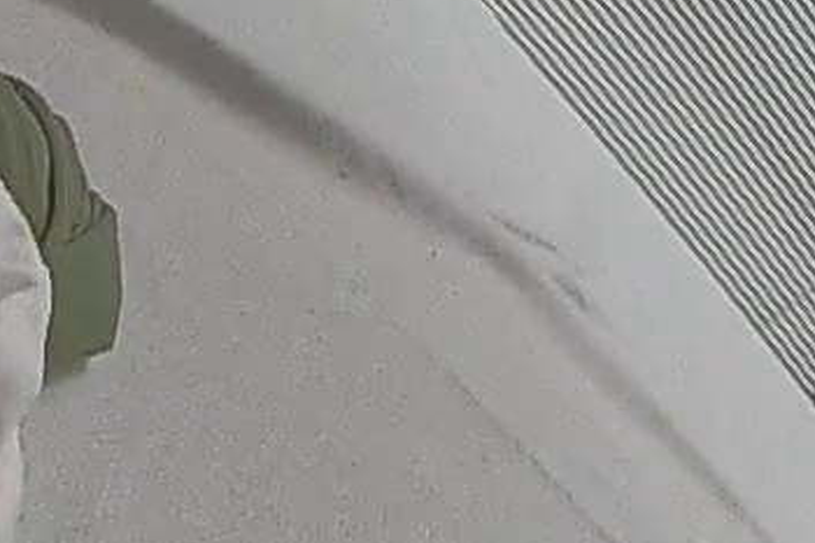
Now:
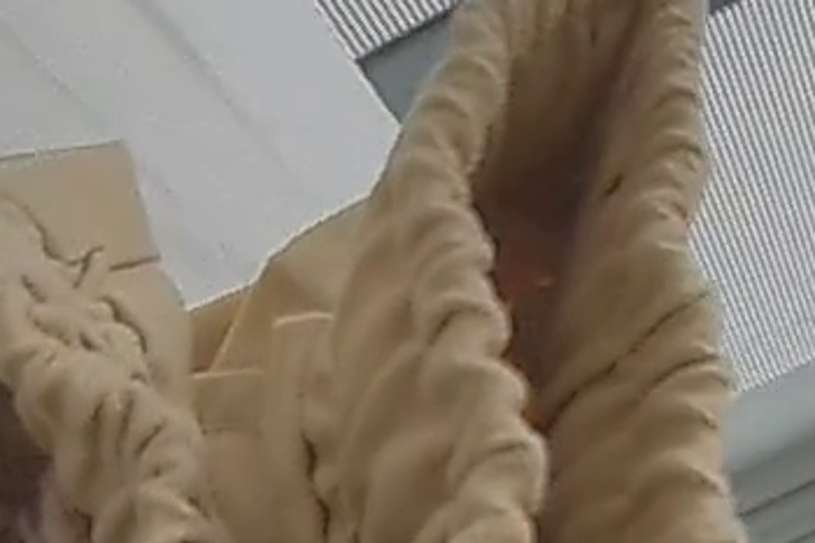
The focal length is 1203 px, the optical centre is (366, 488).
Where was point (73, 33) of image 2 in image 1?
[657, 524]
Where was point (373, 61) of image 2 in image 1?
out of view
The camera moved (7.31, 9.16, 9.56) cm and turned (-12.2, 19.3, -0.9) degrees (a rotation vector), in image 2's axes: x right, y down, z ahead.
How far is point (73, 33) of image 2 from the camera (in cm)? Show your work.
Same point in image 1: (657, 524)
Lens distortion: too large to triangulate
Estimated depth ≈ 50.7 cm
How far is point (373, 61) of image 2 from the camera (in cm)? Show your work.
Same point in image 1: out of view, so can't triangulate
Estimated depth ≈ 138.7 cm
